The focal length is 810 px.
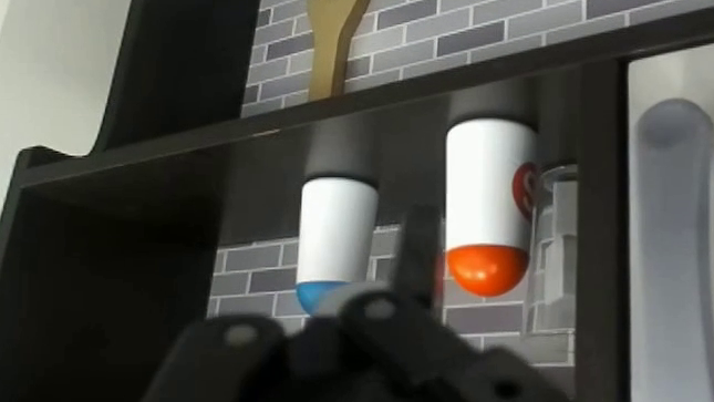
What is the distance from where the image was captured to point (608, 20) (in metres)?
0.377

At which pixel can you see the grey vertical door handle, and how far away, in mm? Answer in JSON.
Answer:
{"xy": [676, 239], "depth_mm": 183}

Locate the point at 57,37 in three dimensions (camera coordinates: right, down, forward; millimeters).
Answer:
(-271, -152, 795)

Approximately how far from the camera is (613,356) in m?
0.206

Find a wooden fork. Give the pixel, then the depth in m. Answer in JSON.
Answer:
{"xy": [338, 19], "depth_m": 0.496}

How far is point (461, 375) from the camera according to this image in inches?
3.82

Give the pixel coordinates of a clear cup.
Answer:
[554, 250]

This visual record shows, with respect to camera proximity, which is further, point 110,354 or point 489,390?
point 110,354

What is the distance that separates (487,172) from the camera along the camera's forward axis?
280 mm

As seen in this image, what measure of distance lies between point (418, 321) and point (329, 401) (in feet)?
0.054

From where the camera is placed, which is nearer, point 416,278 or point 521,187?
point 416,278

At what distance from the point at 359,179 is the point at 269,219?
0.310ft

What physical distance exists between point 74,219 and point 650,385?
0.338m

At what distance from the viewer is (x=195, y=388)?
10.6 cm

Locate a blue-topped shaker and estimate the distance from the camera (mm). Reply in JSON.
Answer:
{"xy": [338, 224], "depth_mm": 358}

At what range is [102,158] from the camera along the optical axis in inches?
15.49

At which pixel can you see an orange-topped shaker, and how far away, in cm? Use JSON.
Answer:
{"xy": [489, 186], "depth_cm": 27.8}

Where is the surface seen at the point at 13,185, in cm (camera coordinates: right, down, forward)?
(-16.6, -0.9, 43.5)

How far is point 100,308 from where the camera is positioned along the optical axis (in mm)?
451

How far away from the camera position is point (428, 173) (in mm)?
344

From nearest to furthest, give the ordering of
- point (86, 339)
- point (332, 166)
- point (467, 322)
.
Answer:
1. point (332, 166)
2. point (467, 322)
3. point (86, 339)

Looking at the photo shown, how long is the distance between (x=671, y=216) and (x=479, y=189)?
0.099 metres
